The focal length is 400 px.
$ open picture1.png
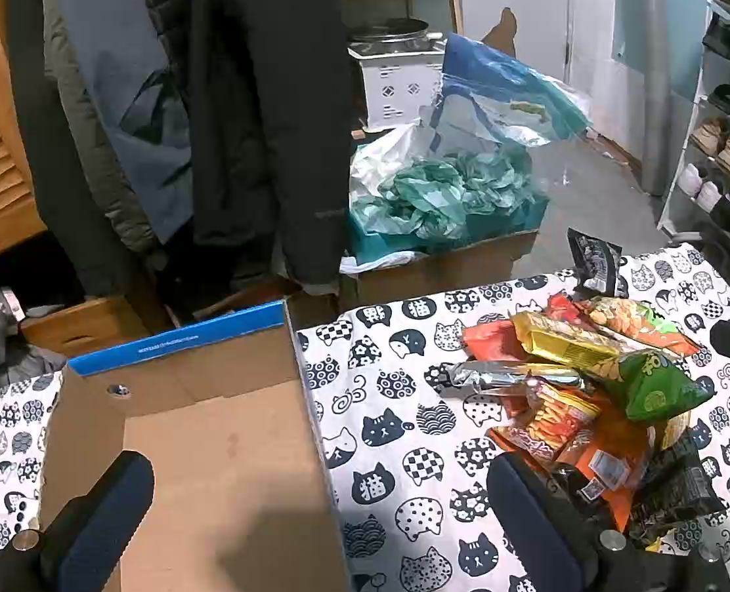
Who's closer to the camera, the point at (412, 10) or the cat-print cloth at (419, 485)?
The cat-print cloth at (419, 485).
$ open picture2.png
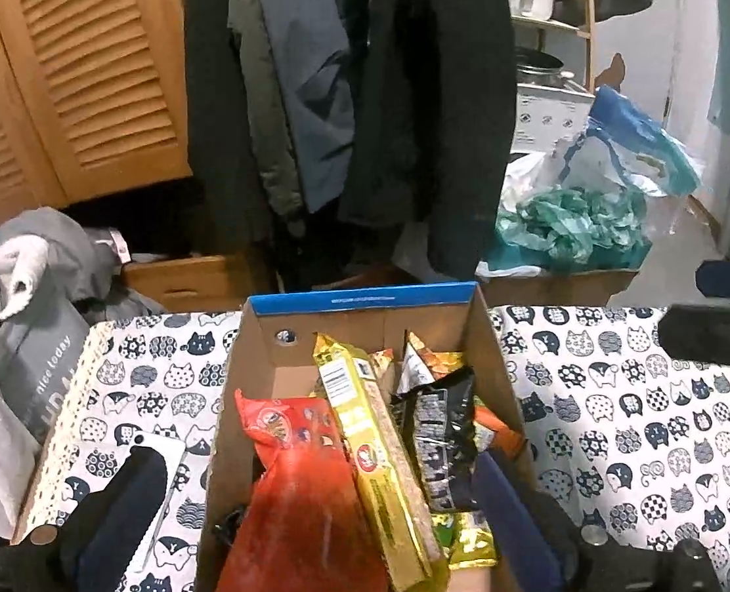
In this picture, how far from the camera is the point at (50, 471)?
333 mm.
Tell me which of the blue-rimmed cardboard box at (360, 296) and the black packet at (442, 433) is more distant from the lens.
The blue-rimmed cardboard box.
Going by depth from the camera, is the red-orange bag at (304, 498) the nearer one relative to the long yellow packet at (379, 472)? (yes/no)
Yes.
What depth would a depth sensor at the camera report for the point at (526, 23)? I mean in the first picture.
1367 mm.
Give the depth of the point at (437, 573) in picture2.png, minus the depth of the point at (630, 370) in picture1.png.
-70 mm.
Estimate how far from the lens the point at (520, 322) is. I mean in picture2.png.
466 mm.
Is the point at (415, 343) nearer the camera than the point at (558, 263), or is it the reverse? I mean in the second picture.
The point at (415, 343).
